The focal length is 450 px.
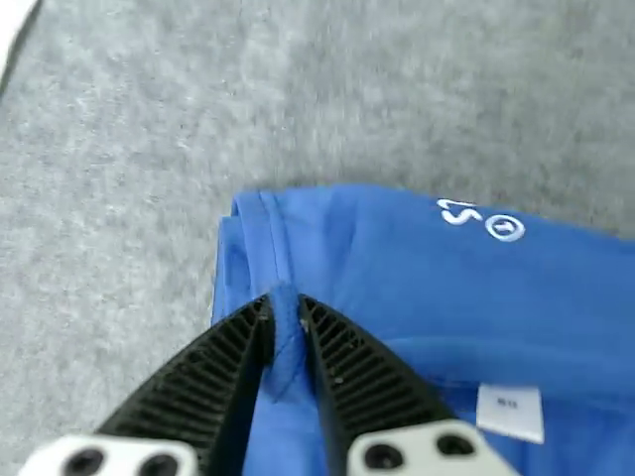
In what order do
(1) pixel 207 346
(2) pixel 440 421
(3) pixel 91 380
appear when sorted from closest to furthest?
(2) pixel 440 421
(1) pixel 207 346
(3) pixel 91 380

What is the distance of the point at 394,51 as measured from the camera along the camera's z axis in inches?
7.52

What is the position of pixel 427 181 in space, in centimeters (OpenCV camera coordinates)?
(5.5, -2.3, 20.3)

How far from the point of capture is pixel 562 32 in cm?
19.0

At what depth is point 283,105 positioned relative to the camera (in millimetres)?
196

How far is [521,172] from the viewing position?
0.202 m

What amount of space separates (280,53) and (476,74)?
0.084 meters

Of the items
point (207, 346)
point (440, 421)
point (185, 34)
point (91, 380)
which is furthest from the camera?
point (91, 380)

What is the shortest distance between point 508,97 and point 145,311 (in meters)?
0.189

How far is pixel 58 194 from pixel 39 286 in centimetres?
4.5

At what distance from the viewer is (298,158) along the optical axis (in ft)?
0.656

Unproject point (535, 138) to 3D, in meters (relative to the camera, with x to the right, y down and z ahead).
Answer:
(0.101, -0.041, 0.199)

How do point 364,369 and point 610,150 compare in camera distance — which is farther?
point 610,150

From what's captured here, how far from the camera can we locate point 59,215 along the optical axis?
20.4cm

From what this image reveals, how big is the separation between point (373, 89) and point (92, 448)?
0.167 m

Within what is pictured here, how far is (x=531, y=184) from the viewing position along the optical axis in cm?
20.4

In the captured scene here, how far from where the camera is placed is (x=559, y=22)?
189 millimetres

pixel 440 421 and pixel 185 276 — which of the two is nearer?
pixel 440 421

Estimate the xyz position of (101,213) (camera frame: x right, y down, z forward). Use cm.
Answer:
(-9.1, -0.8, 20.3)

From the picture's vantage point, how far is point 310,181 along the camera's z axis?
0.662ft

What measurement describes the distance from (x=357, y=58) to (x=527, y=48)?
71 mm

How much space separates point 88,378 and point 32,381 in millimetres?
30

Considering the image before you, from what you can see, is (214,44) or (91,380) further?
(91,380)
